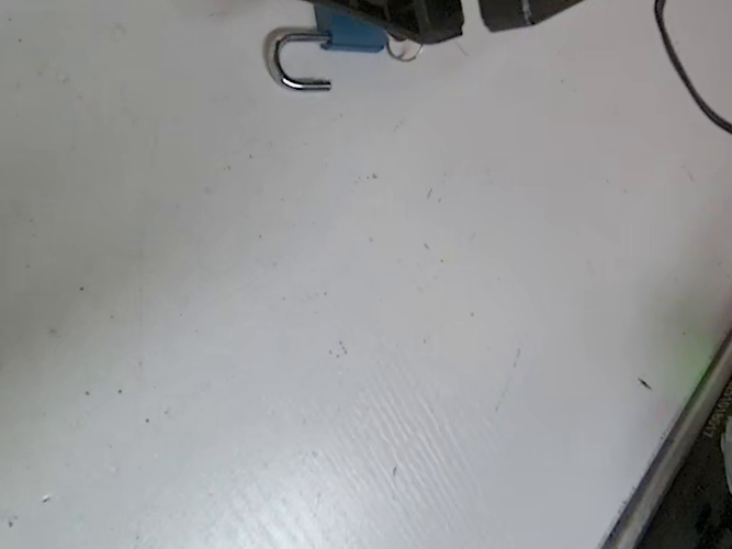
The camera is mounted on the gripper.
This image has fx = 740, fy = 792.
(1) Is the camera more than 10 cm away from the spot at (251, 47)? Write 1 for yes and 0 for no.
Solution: 1
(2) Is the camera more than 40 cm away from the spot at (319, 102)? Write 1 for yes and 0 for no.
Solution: 0
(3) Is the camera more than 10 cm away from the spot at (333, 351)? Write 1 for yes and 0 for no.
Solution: 1
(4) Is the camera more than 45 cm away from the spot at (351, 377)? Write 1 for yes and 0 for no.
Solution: 0
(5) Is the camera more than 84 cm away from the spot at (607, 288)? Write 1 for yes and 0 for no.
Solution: 0
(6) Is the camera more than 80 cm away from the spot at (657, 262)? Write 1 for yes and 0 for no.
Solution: 0
